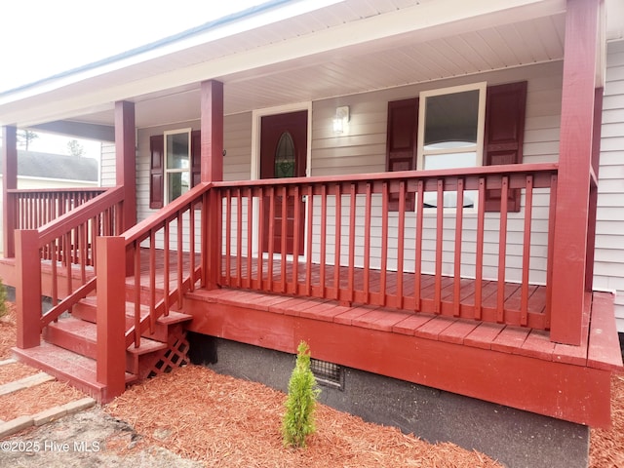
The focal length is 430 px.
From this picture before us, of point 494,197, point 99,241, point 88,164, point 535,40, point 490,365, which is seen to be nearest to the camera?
point 490,365

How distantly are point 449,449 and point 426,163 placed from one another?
284cm

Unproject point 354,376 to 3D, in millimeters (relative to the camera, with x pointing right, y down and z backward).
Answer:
(269, 906, -2727)

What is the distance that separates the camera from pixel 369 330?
8.46ft

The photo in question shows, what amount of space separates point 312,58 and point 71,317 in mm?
3122

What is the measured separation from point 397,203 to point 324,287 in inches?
78.5

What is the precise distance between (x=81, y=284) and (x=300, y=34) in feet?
9.86

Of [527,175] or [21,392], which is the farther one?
[21,392]

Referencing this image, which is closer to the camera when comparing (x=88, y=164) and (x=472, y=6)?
(x=472, y=6)

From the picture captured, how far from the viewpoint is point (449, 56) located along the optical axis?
3723 millimetres

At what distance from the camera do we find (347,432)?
2506 mm

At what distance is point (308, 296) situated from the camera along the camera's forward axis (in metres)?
3.13

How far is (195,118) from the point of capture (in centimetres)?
627

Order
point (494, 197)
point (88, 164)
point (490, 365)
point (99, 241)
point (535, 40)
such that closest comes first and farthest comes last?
1. point (490, 365)
2. point (99, 241)
3. point (535, 40)
4. point (494, 197)
5. point (88, 164)

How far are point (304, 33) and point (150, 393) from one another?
8.80 ft

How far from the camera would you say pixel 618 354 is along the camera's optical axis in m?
2.05

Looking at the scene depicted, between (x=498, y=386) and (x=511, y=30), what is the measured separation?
2563 mm

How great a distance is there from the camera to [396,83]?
448 cm

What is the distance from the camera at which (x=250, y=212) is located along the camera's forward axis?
325 cm

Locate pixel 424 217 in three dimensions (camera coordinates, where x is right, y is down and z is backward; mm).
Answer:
(1179, -168, -4500)

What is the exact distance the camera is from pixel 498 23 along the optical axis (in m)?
2.56

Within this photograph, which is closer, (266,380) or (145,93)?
(266,380)

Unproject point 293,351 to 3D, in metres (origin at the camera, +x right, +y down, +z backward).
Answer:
(-0.12, 0.79, -2.88)
